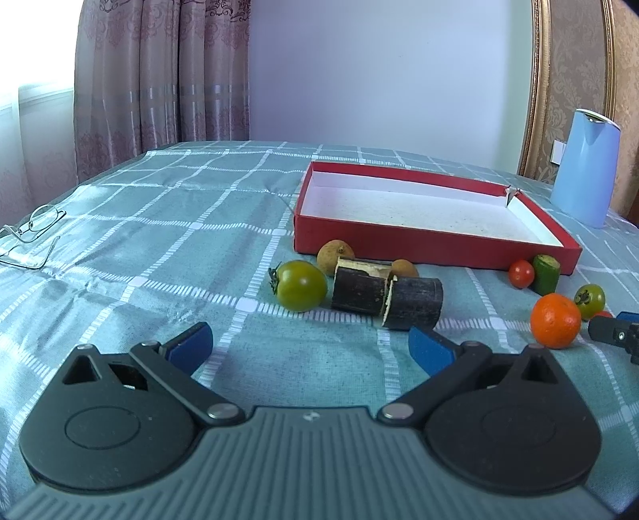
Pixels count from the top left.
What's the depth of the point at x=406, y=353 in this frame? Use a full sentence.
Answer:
The point at x=406, y=353 appears at a camera distance of 159 millimeters.
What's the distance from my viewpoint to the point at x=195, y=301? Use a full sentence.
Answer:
The distance between the camera and the point at x=195, y=301 comes out to 187 millimeters.
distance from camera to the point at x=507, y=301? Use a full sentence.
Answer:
The point at x=507, y=301 lies at roughly 205 millimeters from the camera.
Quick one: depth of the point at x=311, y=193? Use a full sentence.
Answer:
From the viewpoint of this photo, the point at x=311, y=193 is 373 millimeters away.
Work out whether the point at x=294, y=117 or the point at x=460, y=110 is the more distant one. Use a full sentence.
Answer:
Depth comparison of the point at x=294, y=117 and the point at x=460, y=110: the farther is the point at x=294, y=117.
